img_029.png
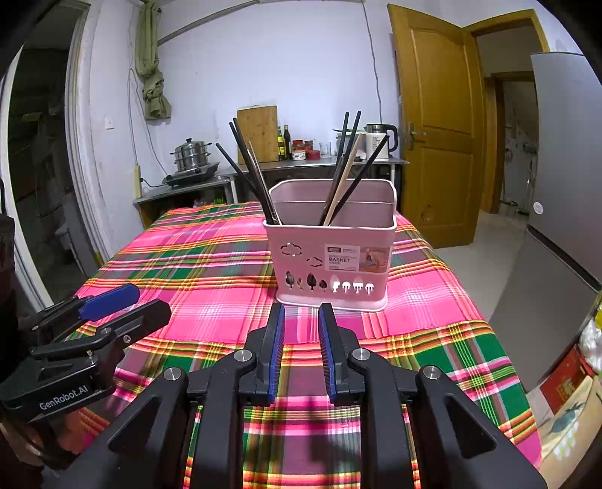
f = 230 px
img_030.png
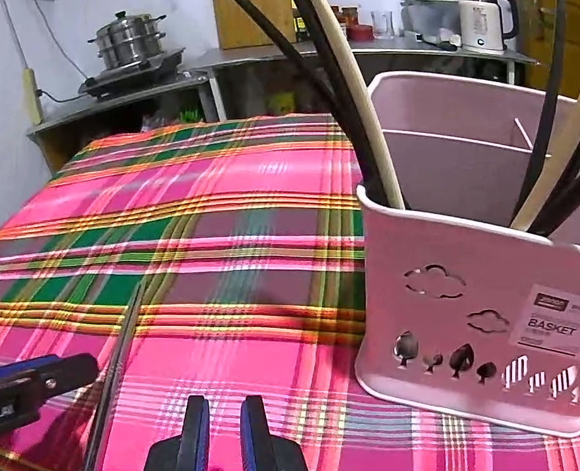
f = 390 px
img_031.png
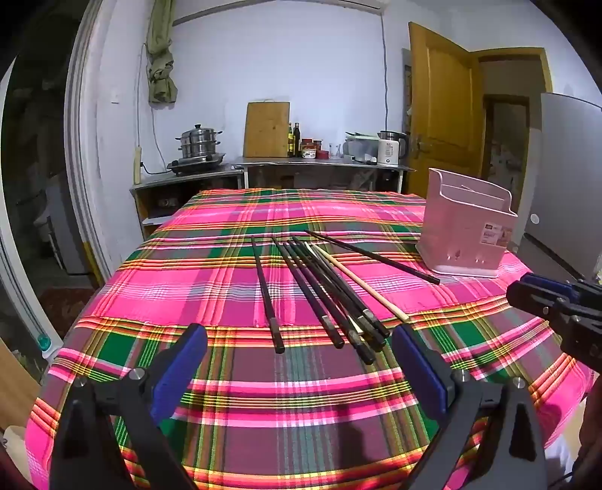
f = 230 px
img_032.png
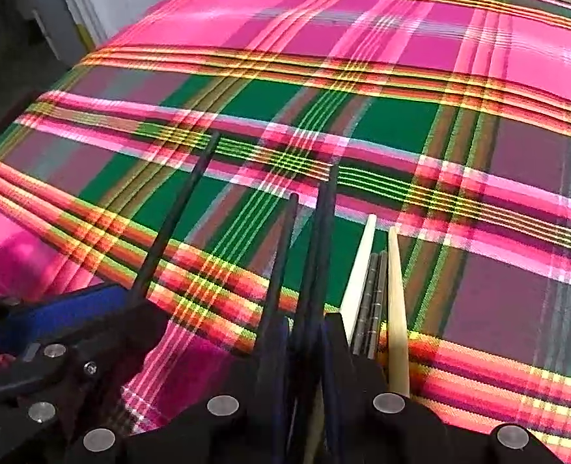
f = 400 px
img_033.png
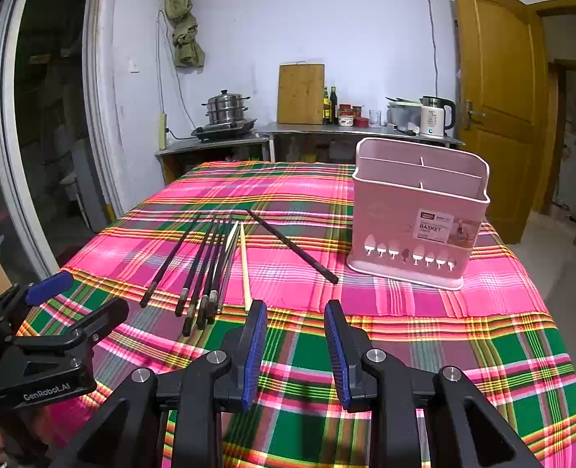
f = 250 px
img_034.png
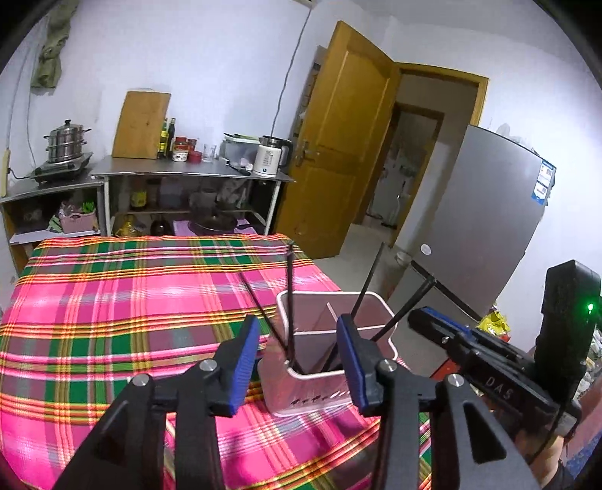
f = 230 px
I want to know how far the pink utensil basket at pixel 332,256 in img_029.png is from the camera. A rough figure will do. 25 centimeters
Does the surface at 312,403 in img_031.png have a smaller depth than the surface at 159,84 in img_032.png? yes
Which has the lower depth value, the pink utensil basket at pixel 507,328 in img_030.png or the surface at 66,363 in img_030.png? the pink utensil basket at pixel 507,328 in img_030.png
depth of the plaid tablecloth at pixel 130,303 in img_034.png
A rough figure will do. 31 centimeters
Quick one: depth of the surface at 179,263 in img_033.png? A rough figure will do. 32 centimeters
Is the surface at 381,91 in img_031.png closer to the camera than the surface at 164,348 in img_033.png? no
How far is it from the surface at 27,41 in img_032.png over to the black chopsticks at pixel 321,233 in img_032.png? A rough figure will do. 311 centimeters
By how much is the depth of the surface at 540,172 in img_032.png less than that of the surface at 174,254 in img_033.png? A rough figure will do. 19 centimeters
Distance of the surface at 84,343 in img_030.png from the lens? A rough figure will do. 24 centimeters
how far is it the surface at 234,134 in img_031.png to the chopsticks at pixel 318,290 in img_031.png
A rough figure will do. 164 centimeters
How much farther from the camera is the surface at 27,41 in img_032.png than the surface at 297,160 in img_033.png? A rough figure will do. 57 centimeters
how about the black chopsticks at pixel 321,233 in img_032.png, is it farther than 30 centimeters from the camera no
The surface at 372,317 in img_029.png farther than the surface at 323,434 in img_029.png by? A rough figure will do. 11 centimeters
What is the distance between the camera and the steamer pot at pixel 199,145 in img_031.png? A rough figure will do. 122 centimeters
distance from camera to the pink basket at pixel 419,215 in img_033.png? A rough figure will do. 23 centimeters
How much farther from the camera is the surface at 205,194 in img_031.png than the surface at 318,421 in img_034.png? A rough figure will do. 41 centimeters
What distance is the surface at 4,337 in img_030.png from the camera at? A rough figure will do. 25 centimeters
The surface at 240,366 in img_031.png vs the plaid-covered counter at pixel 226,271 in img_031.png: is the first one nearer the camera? yes
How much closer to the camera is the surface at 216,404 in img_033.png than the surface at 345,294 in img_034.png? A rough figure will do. 24 centimeters
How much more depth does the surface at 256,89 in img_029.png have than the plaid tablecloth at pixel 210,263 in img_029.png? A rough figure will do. 100 centimeters
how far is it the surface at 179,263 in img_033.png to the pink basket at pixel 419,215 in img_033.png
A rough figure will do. 30 centimeters
